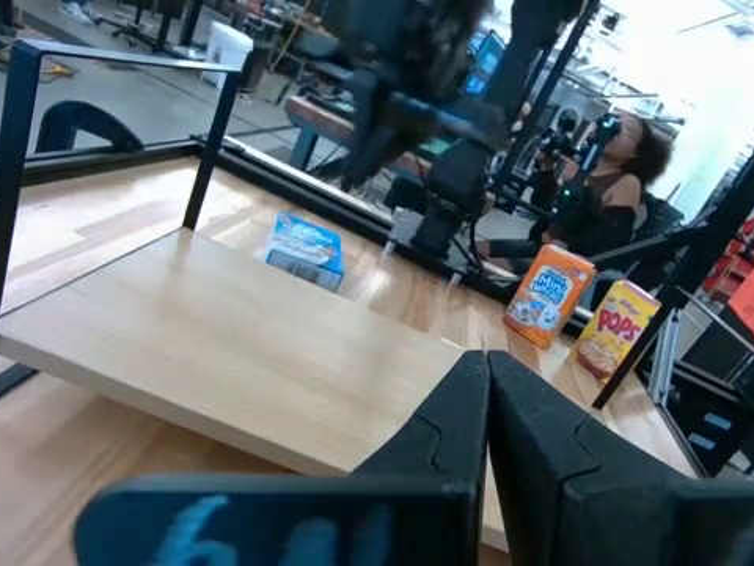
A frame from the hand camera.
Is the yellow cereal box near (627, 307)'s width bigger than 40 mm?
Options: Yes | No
Yes
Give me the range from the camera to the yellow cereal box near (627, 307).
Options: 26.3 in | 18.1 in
26.3 in
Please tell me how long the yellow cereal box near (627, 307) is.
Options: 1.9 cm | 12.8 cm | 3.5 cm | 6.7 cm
12.8 cm
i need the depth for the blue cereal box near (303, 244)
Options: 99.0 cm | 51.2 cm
51.2 cm
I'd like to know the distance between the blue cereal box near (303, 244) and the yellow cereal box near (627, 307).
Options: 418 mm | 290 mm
418 mm
